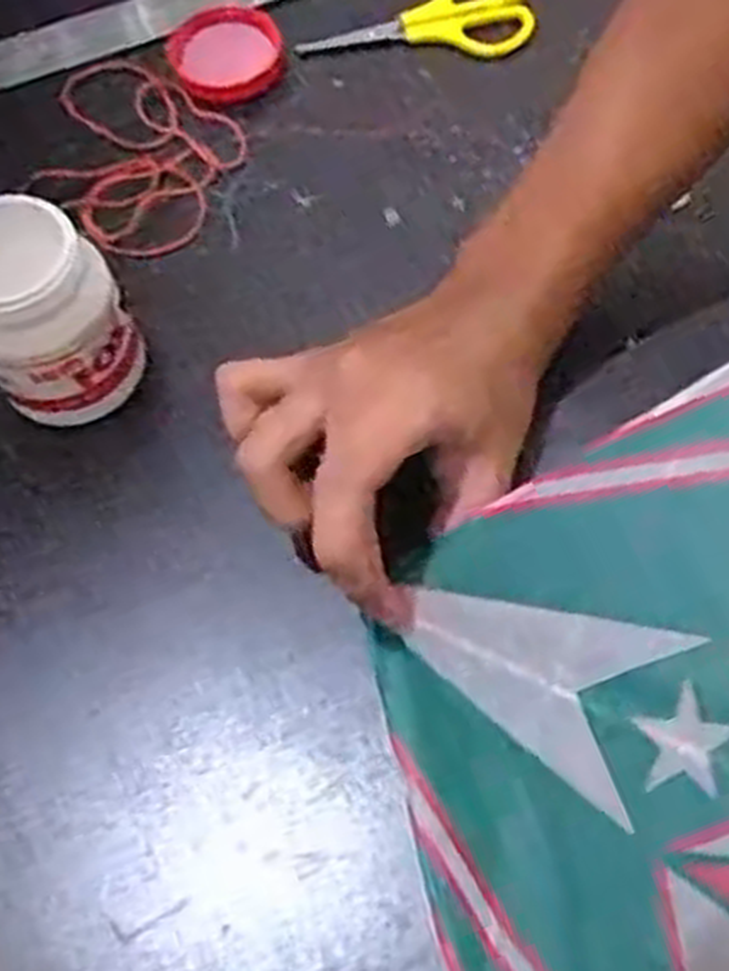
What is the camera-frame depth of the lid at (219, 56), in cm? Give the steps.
Edges: (166, 55), (285, 55)
Real size across the line of sight ≈ 5.7 cm
Size in pixels = 285 − 166 = 119 px
Focal length ≈ 1150 px
Distance from the camera = focal length × real size ÷ size in pixels = 1150 × 5.7 ÷ 119 = 55.1 cm
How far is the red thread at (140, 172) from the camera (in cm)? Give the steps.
Edges: (61, 85), (218, 184)
Real size across the line of sight ≈ 8.6 cm
Size in pixels = √((218 − 61)² + (184 − 85)²) = 186 px
Distance from the camera = focal length × real size ÷ size in pixels = 1150 × 8.6 ÷ 186 = 53.2 cm
